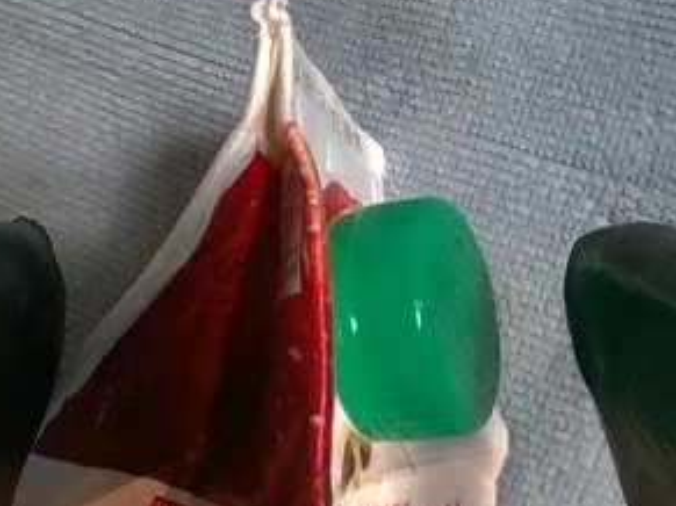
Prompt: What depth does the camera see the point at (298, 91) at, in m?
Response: 0.109 m or so.

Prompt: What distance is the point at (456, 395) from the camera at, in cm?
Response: Its depth is about 11.2 cm.

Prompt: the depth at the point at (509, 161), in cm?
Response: The point at (509, 161) sits about 14.8 cm away.

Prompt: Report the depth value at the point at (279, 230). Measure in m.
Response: 0.103 m.

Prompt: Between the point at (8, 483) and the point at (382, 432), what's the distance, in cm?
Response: I'd say 4.3 cm.

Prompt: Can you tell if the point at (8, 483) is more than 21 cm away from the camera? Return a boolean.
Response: False

